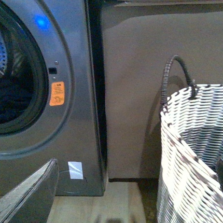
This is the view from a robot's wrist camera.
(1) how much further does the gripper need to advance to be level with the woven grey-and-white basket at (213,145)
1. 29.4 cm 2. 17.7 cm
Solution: 1
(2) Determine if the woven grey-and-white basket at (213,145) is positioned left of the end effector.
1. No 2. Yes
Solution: 1
